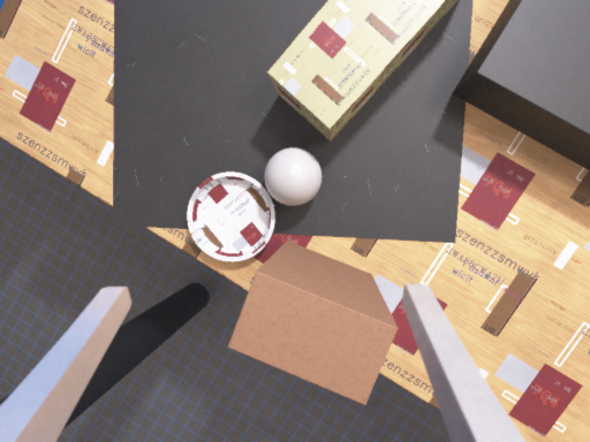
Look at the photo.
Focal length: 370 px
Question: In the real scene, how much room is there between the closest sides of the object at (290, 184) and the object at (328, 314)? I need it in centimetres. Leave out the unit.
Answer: 4.7

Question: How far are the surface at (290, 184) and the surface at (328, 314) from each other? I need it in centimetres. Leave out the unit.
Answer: 17.0

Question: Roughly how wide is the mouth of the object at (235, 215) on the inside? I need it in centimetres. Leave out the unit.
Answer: 10.3

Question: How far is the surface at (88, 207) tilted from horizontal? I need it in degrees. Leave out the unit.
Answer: 0

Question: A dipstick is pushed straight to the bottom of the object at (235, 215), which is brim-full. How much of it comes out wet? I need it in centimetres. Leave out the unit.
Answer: 1.5

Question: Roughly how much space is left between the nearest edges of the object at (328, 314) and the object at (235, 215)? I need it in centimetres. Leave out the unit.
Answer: 2.0

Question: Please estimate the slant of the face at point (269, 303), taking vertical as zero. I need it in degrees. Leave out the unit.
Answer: 90

